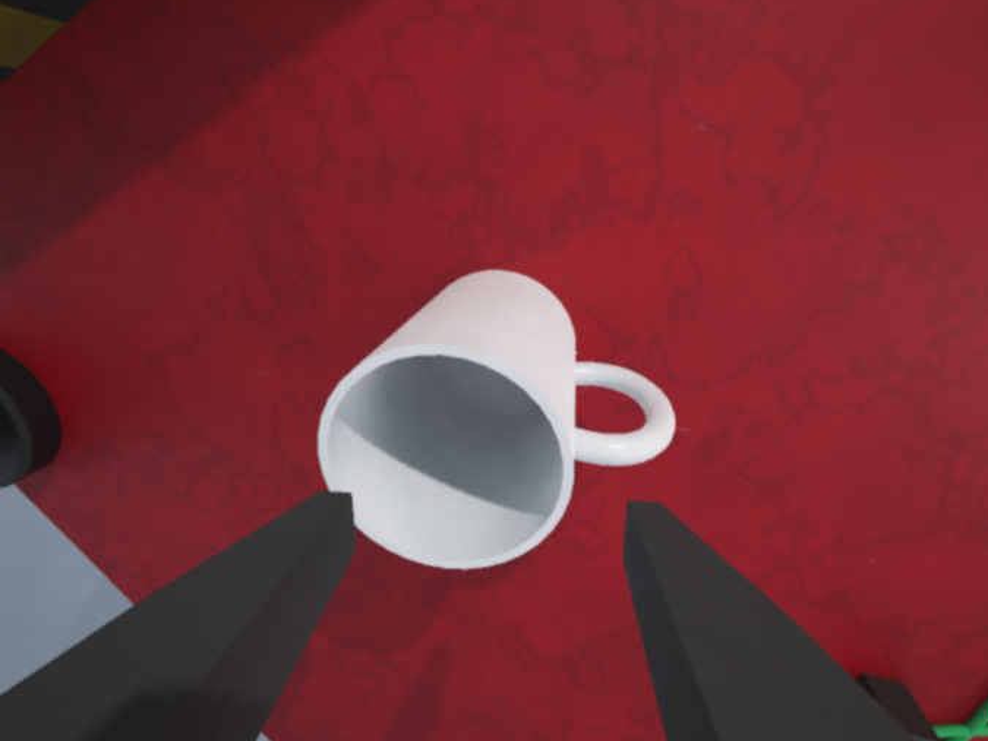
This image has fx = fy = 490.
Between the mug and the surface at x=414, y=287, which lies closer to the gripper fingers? The mug.
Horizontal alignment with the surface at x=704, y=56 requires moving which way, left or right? Right.
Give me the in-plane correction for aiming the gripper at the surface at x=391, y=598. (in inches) Left by 3.1 inches / down by 5.9 inches.
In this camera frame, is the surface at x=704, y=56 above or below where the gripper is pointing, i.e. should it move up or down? Up.
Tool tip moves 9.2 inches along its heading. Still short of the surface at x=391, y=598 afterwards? No.
